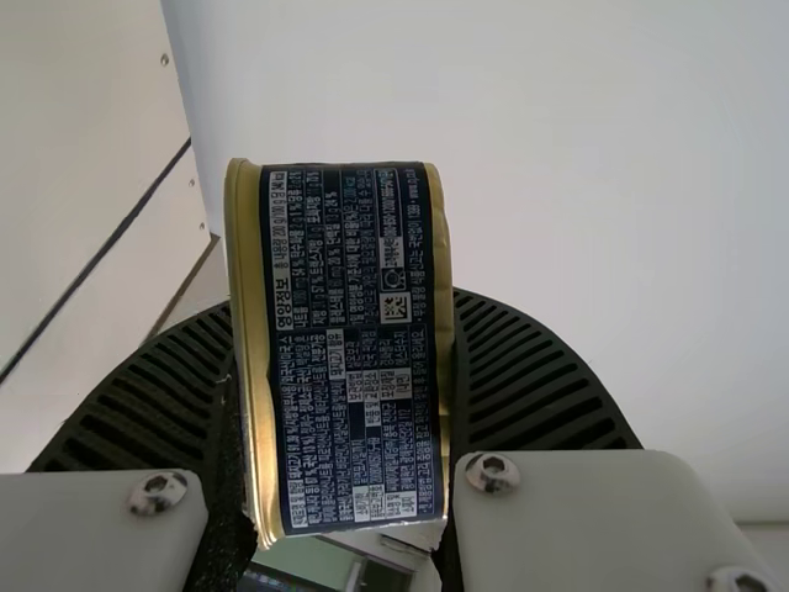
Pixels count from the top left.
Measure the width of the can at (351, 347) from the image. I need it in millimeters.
46 millimeters
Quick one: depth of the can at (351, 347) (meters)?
0.10 meters
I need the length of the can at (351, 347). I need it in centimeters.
8 centimeters
